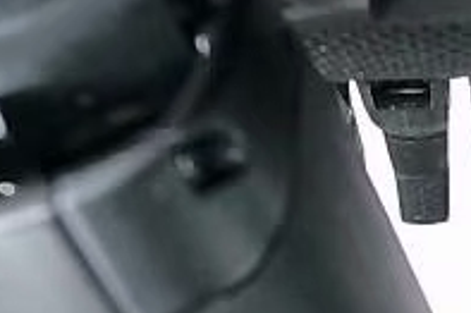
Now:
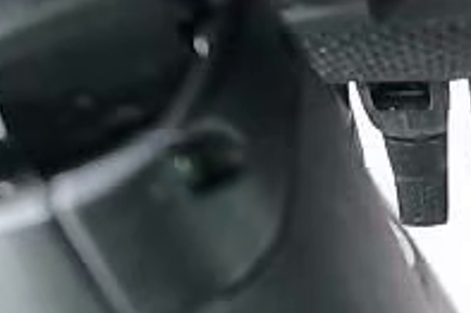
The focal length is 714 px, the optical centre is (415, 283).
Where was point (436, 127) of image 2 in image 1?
on the gripper
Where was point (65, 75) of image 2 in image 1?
on the gripper
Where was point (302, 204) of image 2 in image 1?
on the gripper
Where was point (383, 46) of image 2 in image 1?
on the gripper
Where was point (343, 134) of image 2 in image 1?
on the gripper
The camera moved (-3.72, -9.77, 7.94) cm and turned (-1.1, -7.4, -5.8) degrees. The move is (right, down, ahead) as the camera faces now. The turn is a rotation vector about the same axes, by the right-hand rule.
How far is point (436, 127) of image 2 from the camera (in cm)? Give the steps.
Match in image 1: it moves with the camera, so can't triangulate
Depth by eye ≈ 13.6 cm
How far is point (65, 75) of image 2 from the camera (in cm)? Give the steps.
Match in image 1: it moves with the camera, so can't triangulate
Depth by eye ≈ 5.1 cm
